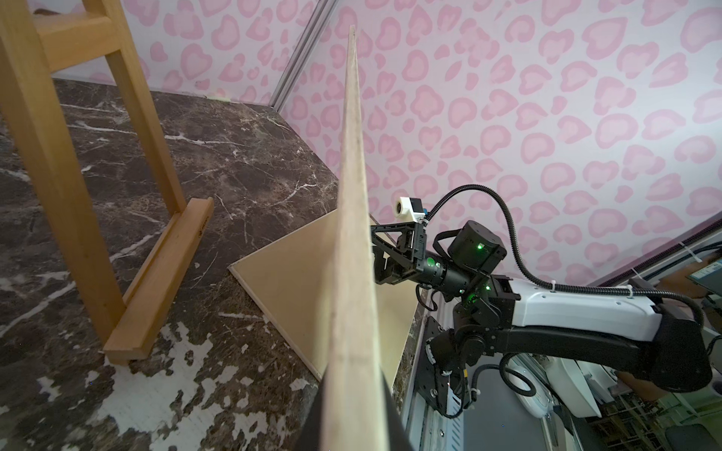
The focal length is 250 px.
the wooden ledge near (151, 292) actual length (meters) = 0.19
which farther the wooden ledge near (151, 292) or the pale plywood board near (284, 276) = pale plywood board
distance between the wooden ledge near (151, 292) and the pale wooden easel leg near (124, 63) (meters) = 0.18
